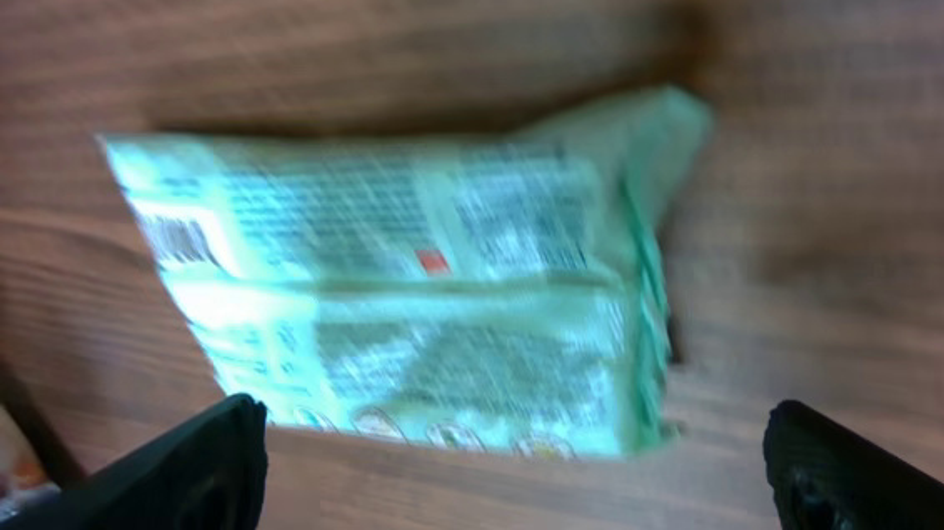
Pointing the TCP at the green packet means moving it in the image up.
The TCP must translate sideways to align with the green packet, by 2.2 cm to the left.
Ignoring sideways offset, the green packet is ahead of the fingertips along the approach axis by 1.8 cm.
